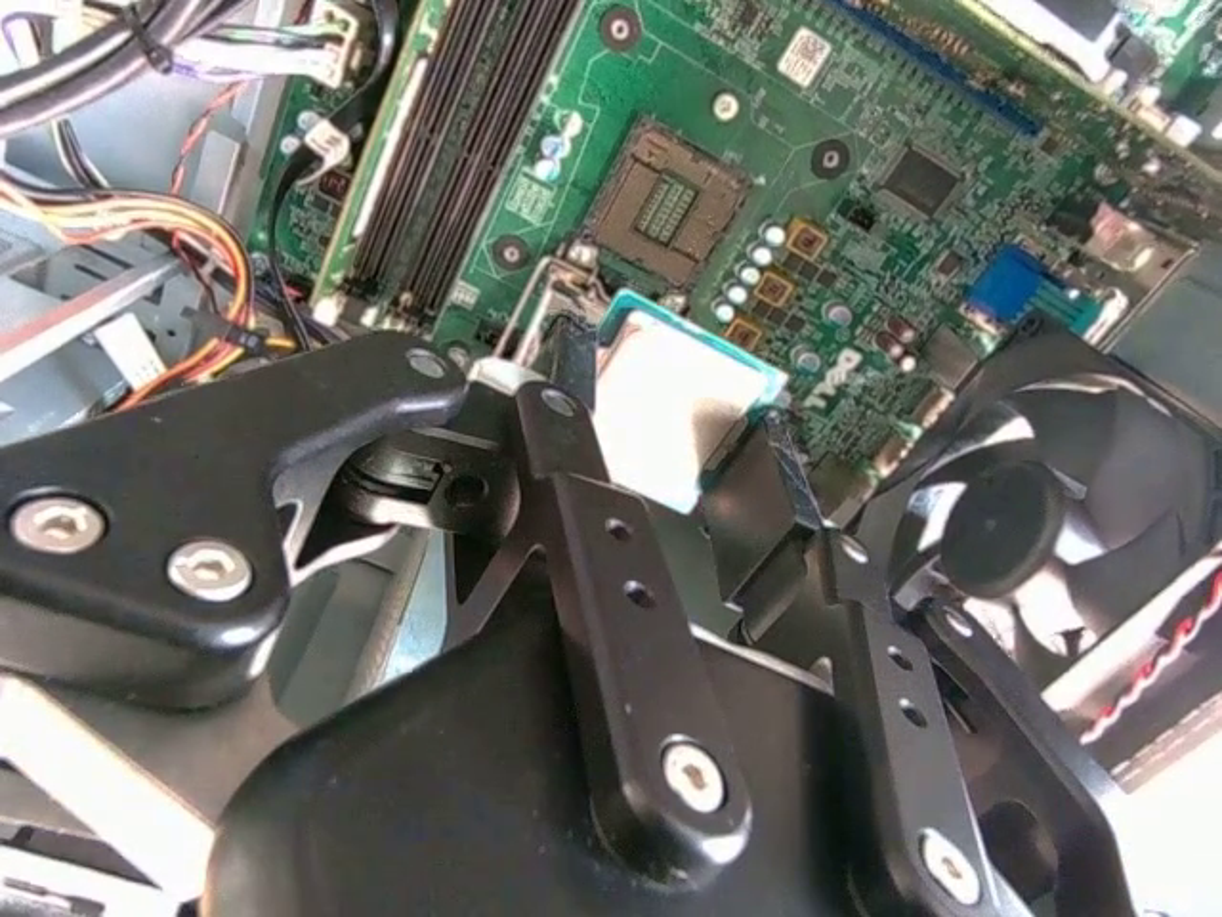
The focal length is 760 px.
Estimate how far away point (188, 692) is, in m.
0.06
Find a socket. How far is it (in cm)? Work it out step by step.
Pixel: (667, 197)
Edges: (633, 263), (696, 150)
Size in pixels = sqrt((696 - 633)**2 + (263 - 150)**2) = 129 px
True size ~ 4.0 cm
Distance = focal length * true size / size in pixels = 760 * 4.0 / 129 = 23.6 cm
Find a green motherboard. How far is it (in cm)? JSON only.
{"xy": [917, 115], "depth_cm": 23.0}
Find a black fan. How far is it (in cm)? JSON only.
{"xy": [1032, 518], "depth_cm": 17.8}
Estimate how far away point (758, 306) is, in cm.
26.0
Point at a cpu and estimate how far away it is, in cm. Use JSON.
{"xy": [673, 392], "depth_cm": 14.8}
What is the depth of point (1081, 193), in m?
0.24
